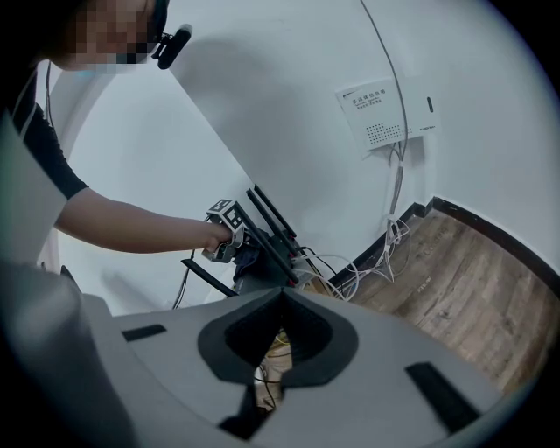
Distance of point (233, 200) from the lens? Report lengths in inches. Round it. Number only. 13
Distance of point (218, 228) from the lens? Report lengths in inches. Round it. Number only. 12
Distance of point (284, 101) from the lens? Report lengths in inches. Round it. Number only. 10
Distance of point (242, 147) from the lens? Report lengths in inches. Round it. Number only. 11
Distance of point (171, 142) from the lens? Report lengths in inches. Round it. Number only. 12
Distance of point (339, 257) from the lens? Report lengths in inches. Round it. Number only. 22
